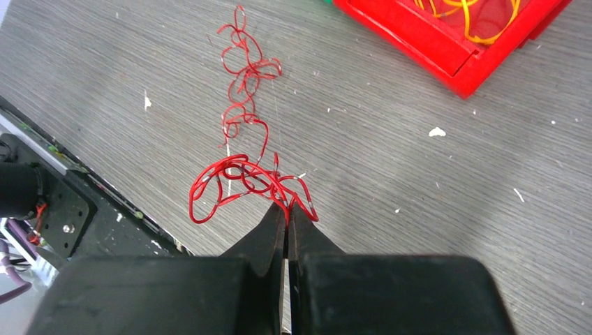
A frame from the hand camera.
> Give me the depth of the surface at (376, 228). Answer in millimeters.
225 millimeters
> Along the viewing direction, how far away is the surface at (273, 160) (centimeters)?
26.0 centimeters
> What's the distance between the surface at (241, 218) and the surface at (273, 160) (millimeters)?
58 millimeters
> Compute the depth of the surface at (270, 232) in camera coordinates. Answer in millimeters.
100 millimeters
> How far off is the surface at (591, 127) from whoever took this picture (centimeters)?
18.5 centimeters
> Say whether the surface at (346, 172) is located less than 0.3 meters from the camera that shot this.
Yes
